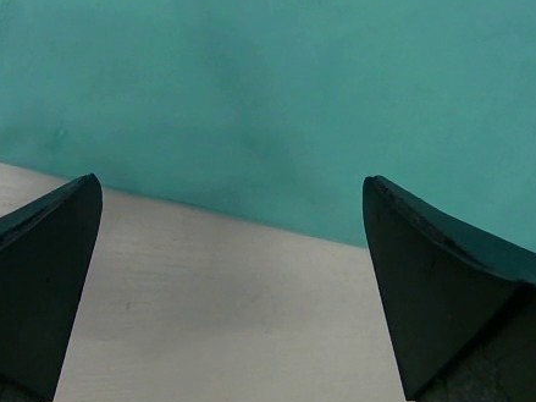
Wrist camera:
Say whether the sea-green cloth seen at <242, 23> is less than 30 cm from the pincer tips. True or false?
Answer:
true
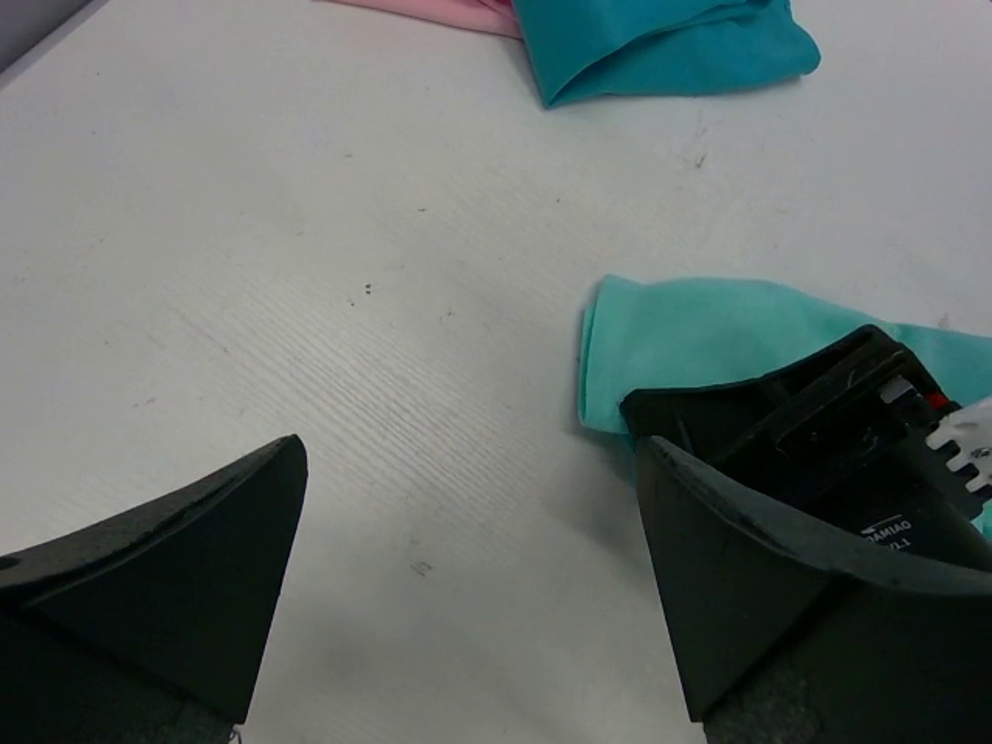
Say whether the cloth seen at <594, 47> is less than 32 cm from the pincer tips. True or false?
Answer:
true
